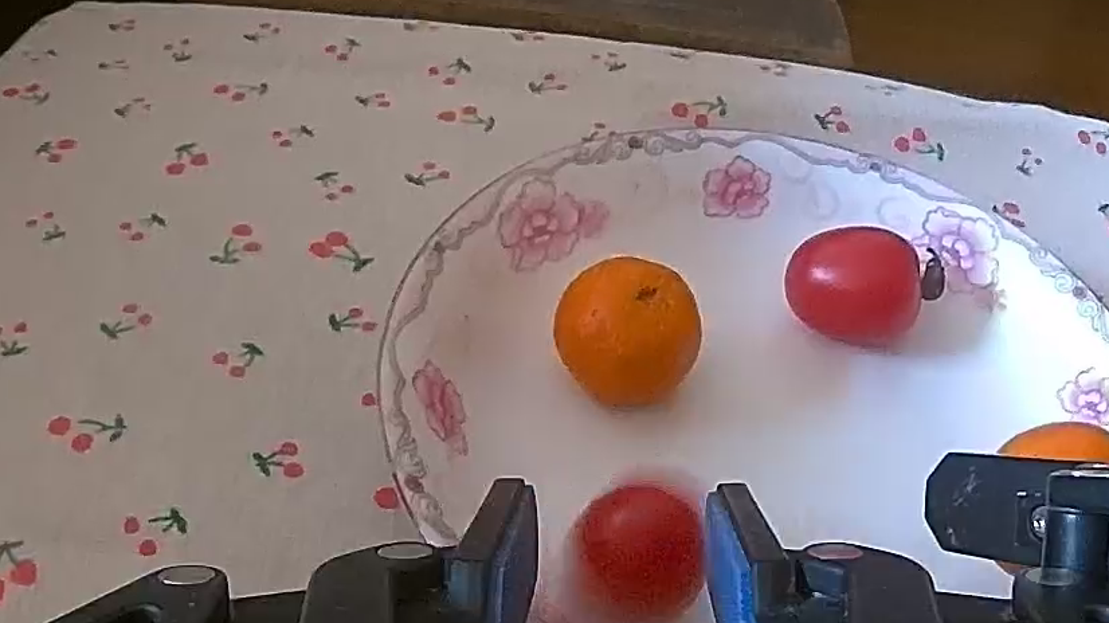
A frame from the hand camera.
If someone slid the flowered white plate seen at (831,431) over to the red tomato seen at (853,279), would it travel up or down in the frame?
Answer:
Up
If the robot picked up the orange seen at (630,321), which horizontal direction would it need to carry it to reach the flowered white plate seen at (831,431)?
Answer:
Right
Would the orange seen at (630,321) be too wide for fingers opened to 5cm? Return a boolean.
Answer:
False
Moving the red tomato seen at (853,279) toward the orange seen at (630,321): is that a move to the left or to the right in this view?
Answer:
Left
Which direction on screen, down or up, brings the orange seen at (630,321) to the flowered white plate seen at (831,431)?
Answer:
Down
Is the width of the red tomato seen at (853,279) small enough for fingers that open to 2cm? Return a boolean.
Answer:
False
